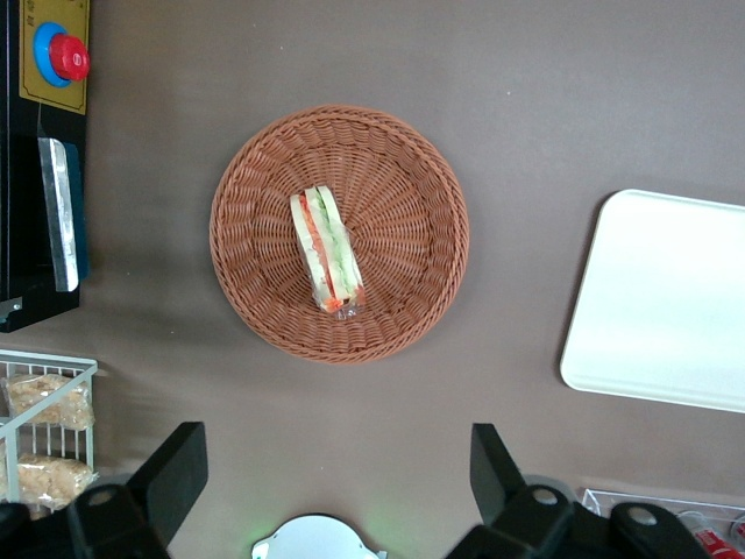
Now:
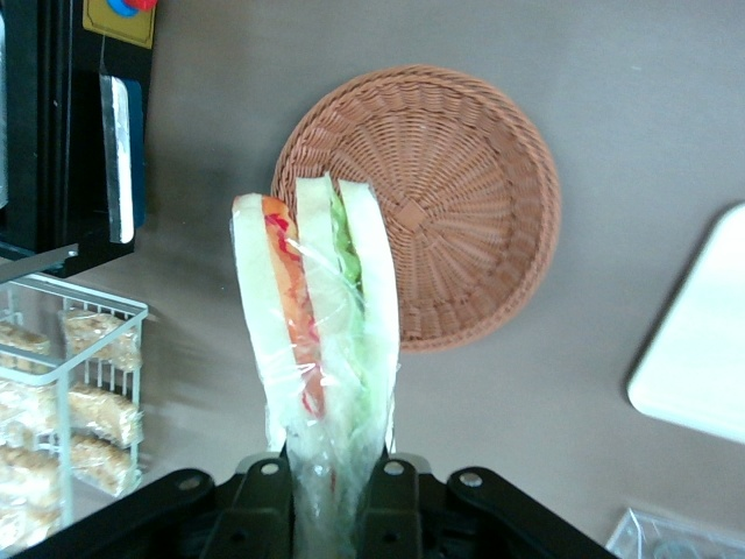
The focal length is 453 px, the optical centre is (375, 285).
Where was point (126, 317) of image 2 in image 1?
[74, 374]
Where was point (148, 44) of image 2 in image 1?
[82, 111]
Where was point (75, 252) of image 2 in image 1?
[19, 305]
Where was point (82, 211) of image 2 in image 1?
[24, 265]
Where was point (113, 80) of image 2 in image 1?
[51, 141]
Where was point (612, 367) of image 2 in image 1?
[543, 352]
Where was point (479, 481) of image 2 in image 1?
on the gripper
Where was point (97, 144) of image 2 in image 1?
[37, 202]
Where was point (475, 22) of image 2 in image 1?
[372, 68]
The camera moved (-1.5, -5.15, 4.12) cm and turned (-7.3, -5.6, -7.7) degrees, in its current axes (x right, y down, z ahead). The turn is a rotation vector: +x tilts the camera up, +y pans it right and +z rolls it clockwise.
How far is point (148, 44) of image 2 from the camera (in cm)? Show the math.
In image 1: (82, 111)
Lens distortion: small
Without the rotation = (82, 111) rotated by (7.3, 5.6, 7.7) degrees = (155, 17)
Shift in y = 17 − 44 = -27 px
Pixels from centre = 17 − 285 = -268 px
Depth = (focal length × move down − pixels from centre × move ahead) / shift = (453 × (-5.15) − (-268) × 4.12) / (-27) = (-2332.95 − (-1104.16)) / (-27) = -1228.79 / (-27) = 45.5 cm
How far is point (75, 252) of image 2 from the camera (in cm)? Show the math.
In image 1: (19, 305)
Lens distortion: small
Without the rotation = (19, 305) rotated by (7.3, 5.6, 7.7) degrees = (87, 206)
Shift in y = 206 − 252 = -46 px
Pixels from centre = 206 − 285 = -79 px
Depth = (focal length × move down − pixels from centre × move ahead) / shift = (453 × (-5.15) − (-79) × 4.12) / (-46) = (-2332.95 − (-325.48)) / (-46) = -2007.47 / (-46) = 43.6 cm
